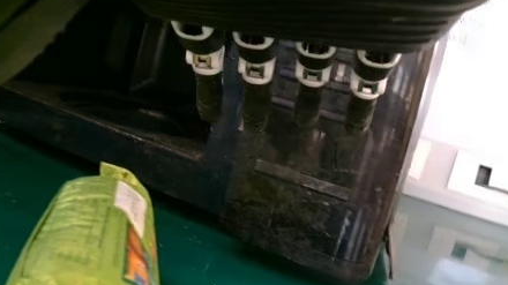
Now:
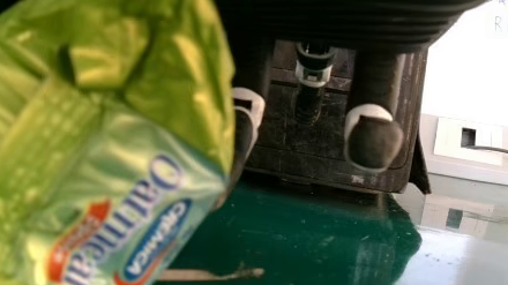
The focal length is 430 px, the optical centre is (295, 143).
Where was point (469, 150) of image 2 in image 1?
[482, 189]
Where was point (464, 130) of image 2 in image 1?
[481, 168]
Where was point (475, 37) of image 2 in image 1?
[505, 74]
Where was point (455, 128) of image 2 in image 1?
[472, 164]
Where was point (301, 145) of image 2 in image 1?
[281, 229]
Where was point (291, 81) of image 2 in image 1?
[278, 174]
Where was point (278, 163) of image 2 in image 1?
[261, 240]
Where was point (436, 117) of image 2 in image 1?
[456, 148]
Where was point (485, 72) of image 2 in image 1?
out of view
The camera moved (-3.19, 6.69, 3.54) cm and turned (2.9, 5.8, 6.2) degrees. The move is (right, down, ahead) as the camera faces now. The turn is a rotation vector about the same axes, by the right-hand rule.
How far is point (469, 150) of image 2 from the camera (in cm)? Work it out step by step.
Same point in image 1: (482, 189)
Lens distortion: too large to triangulate
Depth by eye ~ 63.8 cm
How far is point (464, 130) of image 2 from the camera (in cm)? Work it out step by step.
Same point in image 1: (481, 168)
Lens distortion: too large to triangulate
Depth by eye ~ 65.6 cm
